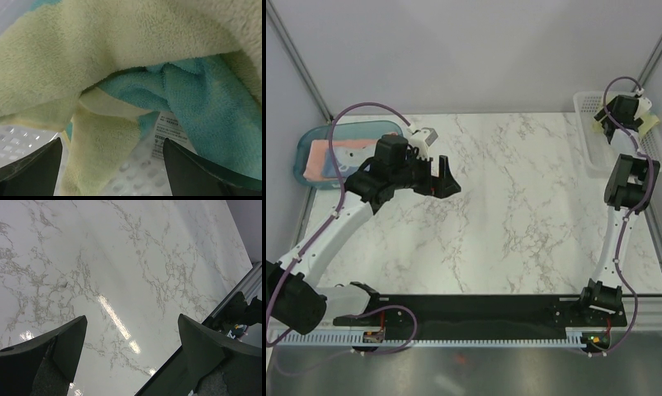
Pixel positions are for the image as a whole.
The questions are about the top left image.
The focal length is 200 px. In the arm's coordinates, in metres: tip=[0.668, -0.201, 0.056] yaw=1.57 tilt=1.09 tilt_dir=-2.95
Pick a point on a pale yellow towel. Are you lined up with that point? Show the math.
Pale yellow towel: at (120, 38)
Spot straight below the gripper: (117, 145)
Error right in the image: about 0.027 m
Error up in the image: about 0.047 m
Image right, in the arm's axes = (cos(yaw), sin(yaw)) = (cos(1.57), sin(1.57)) = (0.001, 1.000)
Image up, in the arm's axes = (-sin(yaw), cos(yaw)) = (-1.000, 0.001)
Move = error right * image right + error up * image up = 0.027 * (0.001, 1.000) + 0.047 * (-1.000, 0.001) = (-0.047, 0.027) m
Goal = tip + move = (0.668, -0.201) + (-0.047, 0.027) = (0.621, -0.174) m
Length of the move = sqrt((-0.047)^2 + 0.027^2) = 0.054 m
Lined up (within 0.02 m)? 0.054 >= 0.02, so no
